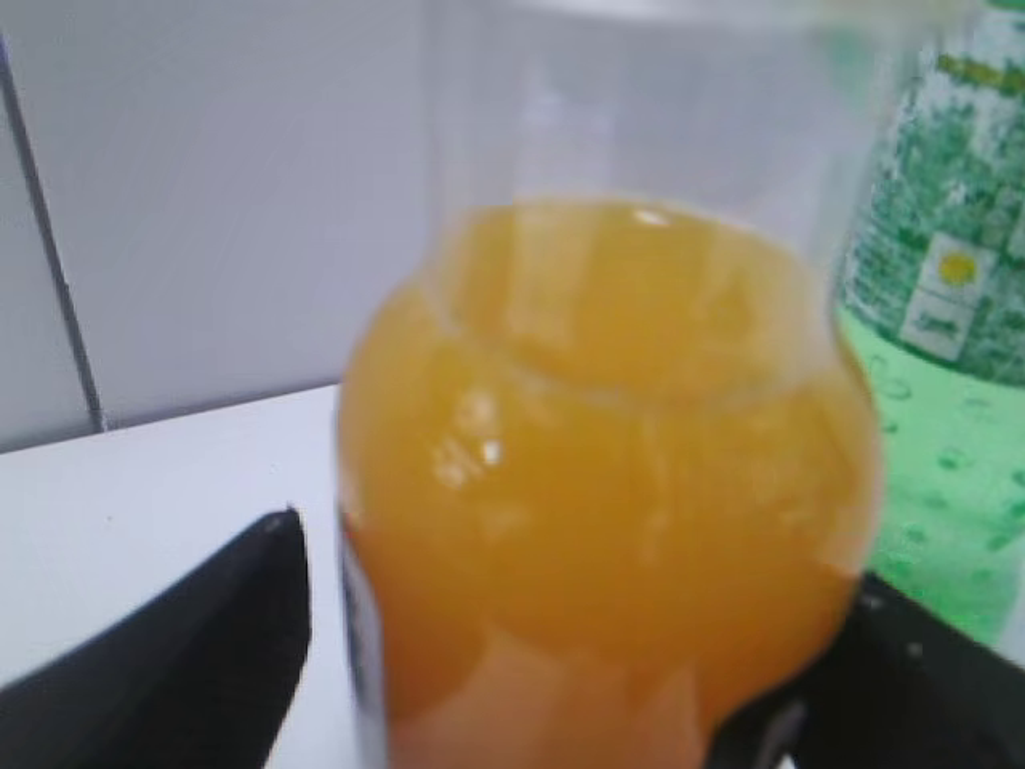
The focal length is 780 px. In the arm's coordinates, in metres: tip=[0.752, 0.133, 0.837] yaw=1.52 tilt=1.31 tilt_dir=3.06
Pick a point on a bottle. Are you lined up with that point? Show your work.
Bottle: at (934, 268)
Going straight down, the gripper lands: below the image
Error right in the image ≈ 0.068 m
Error up in the image ≈ 0.046 m
Image right, in the arm's axes = (cos(yaw), sin(yaw)) = (cos(1.52), sin(1.52)) = (0.051, 0.999)
Image up, in the arm's axes = (-sin(yaw), cos(yaw)) = (-0.999, 0.051)
Move = error right × image right + error up × image up = 0.068 × (0.051, 0.999) + 0.046 × (-0.999, 0.051) = (-0.042, 0.070) m
Target = tip + move = (0.752, 0.133) + (-0.042, 0.070) = (0.710, 0.203) m
Length of the move = √((-0.042)² + 0.070²) = 0.082 m
Lined up (within 0.02 m)? 0.082 ≥ 0.02, so no
